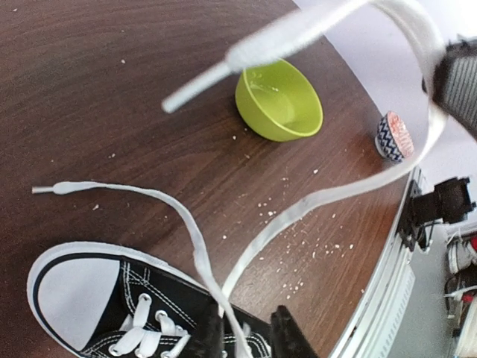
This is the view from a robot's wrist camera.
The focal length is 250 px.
After exchanging the two side halves of this picture, would the right half contain the shoe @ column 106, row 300?
a) no b) yes
b)
Swiping the shoe toward the gripper: right or left, from the camera's view?
a) right b) left
a)
